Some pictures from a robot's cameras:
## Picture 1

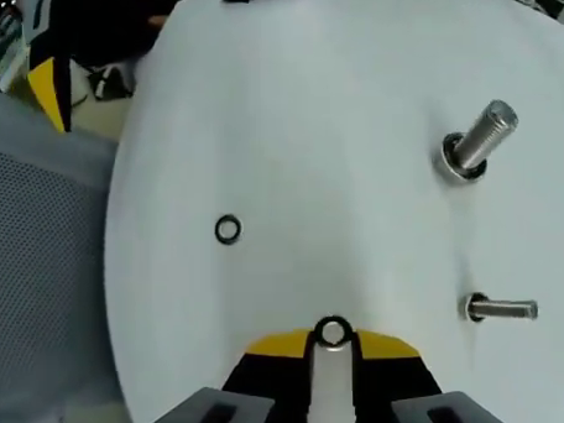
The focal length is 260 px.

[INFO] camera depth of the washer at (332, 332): 126 millimetres
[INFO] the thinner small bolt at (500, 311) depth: 88 millimetres
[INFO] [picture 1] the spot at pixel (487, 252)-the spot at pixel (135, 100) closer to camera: The spot at pixel (487, 252)
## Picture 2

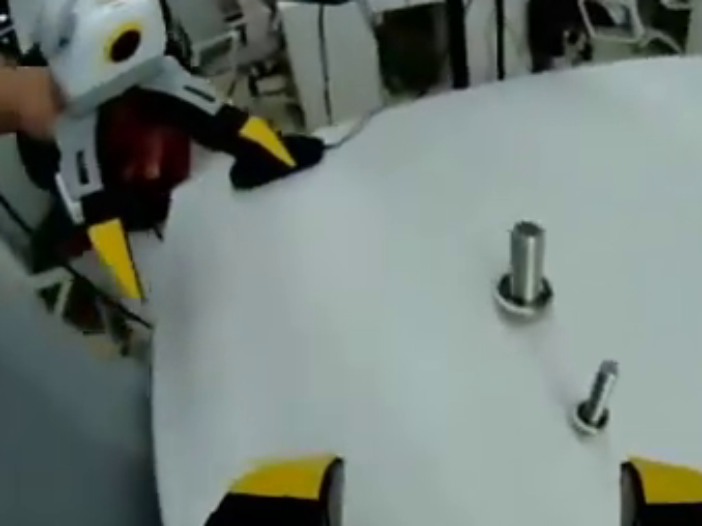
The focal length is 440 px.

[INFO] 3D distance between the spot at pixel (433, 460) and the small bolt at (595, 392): 92 millimetres
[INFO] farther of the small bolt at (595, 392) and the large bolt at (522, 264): The large bolt
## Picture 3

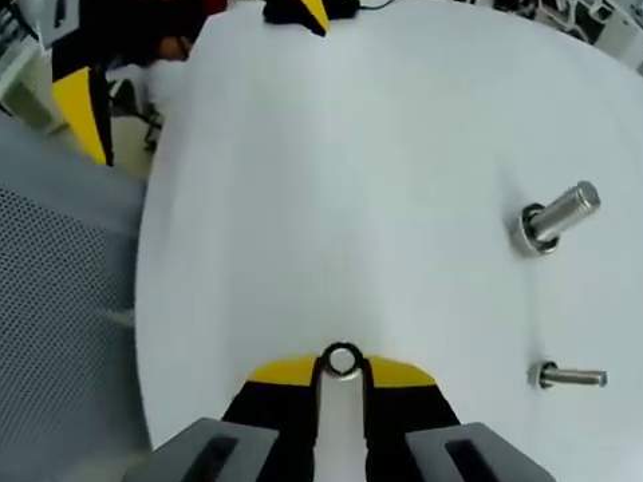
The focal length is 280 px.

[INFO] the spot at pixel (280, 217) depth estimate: 173 millimetres
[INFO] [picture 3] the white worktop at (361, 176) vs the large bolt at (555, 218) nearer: The large bolt
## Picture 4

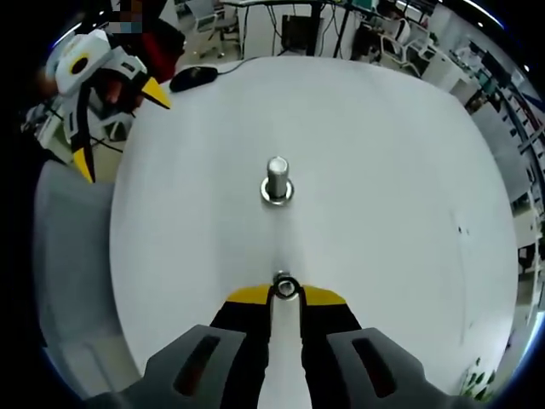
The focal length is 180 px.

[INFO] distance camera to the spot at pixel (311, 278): 182 millimetres
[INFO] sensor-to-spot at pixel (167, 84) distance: 294 millimetres
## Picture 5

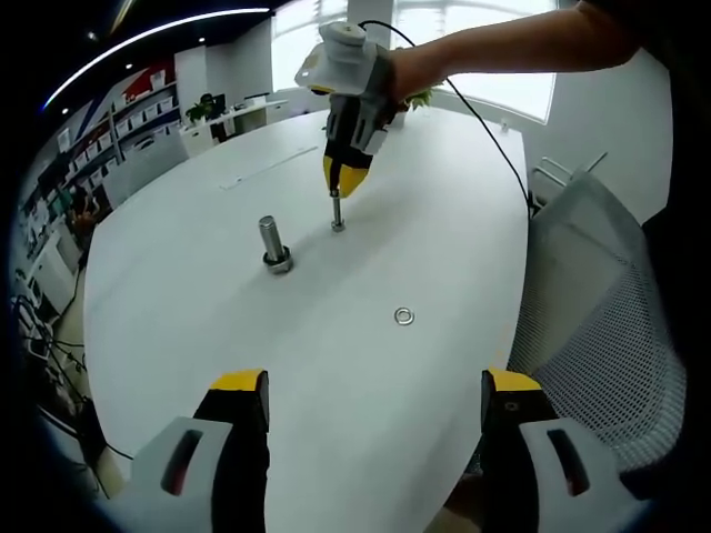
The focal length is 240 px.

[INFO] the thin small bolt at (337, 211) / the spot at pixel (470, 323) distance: 210 millimetres
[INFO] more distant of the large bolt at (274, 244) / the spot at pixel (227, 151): The spot at pixel (227, 151)
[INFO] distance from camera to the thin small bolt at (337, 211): 296 millimetres
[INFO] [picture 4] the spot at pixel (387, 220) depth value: 203 millimetres
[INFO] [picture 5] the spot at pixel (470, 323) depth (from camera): 222 millimetres
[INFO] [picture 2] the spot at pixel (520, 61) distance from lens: 1889 millimetres
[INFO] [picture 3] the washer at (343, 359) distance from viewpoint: 129 millimetres
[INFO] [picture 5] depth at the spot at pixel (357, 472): 127 millimetres
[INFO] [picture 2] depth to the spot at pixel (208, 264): 394 millimetres
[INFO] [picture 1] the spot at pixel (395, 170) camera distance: 156 millimetres
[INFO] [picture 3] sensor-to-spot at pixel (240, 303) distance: 158 millimetres
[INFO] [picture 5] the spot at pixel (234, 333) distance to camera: 204 millimetres
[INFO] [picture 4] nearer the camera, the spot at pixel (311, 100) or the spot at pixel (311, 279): The spot at pixel (311, 279)
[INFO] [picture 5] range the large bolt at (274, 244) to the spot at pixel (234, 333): 103 millimetres
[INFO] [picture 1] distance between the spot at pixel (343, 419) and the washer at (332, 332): 60 millimetres
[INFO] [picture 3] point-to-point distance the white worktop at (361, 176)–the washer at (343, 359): 112 millimetres
